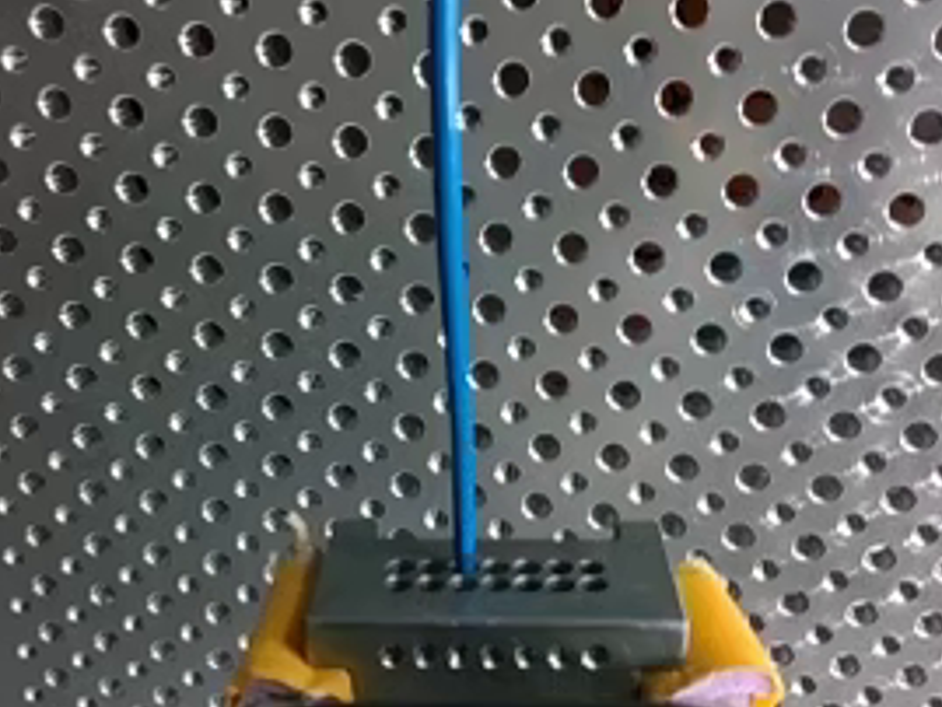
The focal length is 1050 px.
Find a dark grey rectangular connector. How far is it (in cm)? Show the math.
Pixel: (541, 631)
Edge pixels: (309, 612), (681, 612)
Size in the image = 681 - 309 = 372 px
True size ≈ 4.1 cm
Depth = focal length × true size / size in the image = 1050 × 4.1 / 372 = 11.6 cm
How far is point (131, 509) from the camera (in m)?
0.338
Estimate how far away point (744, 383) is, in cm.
29.1
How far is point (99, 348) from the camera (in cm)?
31.2
